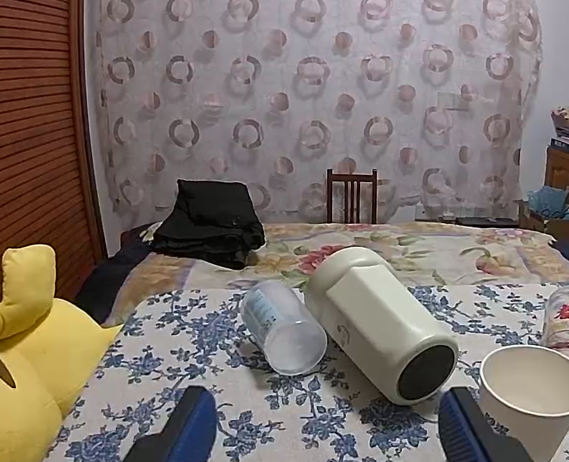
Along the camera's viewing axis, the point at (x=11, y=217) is 0.86 m out.
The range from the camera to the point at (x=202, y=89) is 2.07 m.
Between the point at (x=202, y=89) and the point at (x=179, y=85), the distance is 0.12 m.
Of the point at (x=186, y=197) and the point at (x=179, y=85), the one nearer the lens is the point at (x=186, y=197).
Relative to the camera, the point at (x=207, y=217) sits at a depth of 1.31 m.
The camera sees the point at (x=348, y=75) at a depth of 2.03 m.
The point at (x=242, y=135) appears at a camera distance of 2.13 m.
